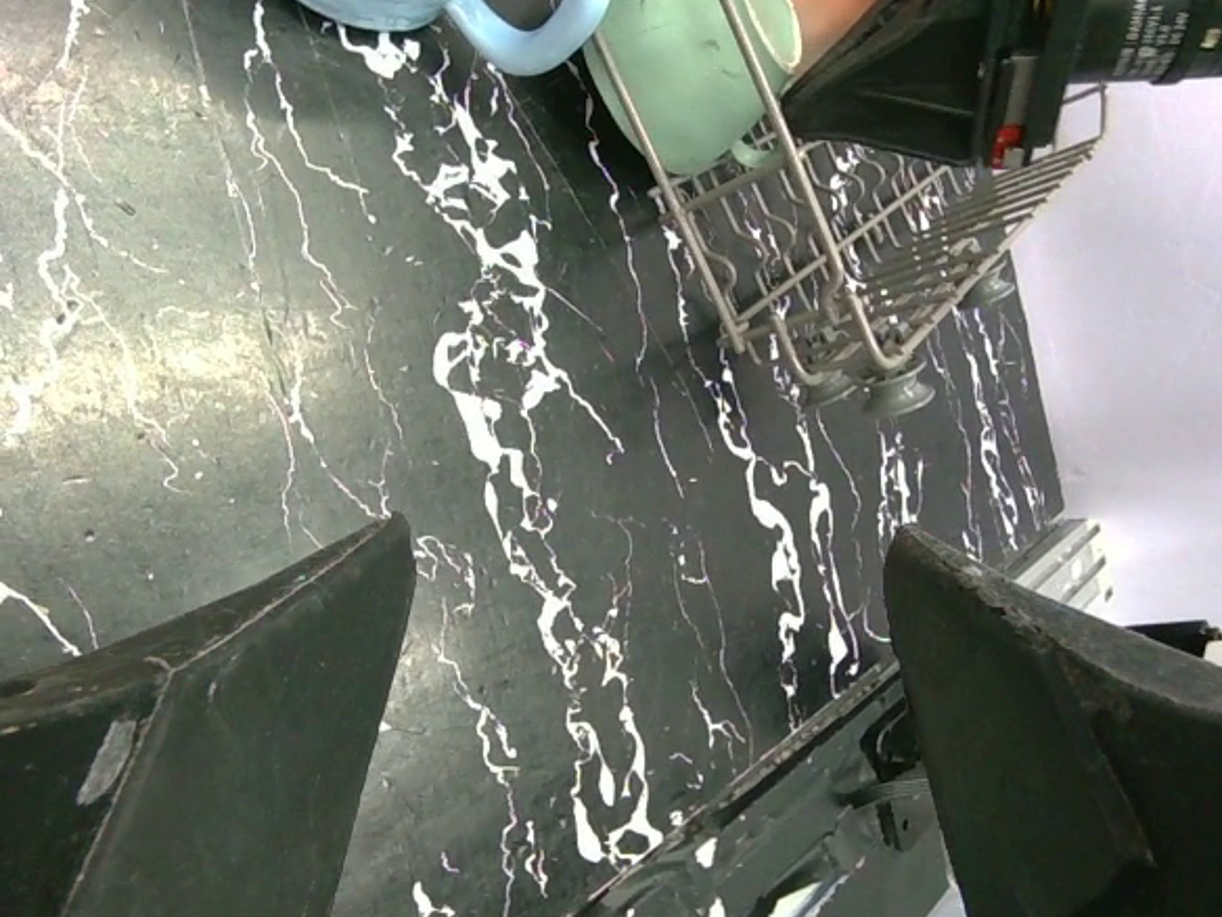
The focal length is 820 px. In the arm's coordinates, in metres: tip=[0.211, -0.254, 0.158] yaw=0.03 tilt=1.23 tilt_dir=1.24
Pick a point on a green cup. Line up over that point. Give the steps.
Green cup: pixel (676, 53)
Spot straight below the gripper: (314, 567)
Error right in the picture ~ 0.092 m
Error up in the picture ~ 0.192 m
Picture right, in the arm's axes = (cos(yaw), sin(yaw)) = (cos(0.03), sin(0.03)) = (1.000, 0.030)
Picture up, in the arm's axes = (-sin(yaw), cos(yaw)) = (-0.030, 1.000)
Move = error right * picture right + error up * picture up = 0.092 * (1.000, 0.030) + 0.192 * (-0.030, 1.000) = (0.086, 0.195) m
Target = tip + move = (0.211, -0.254) + (0.086, 0.195) = (0.297, -0.059) m
Distance to move = sqrt(0.086**2 + 0.195**2) = 0.213 m
Lined up already (within 0.02 m)? 0.213 >= 0.02, so no
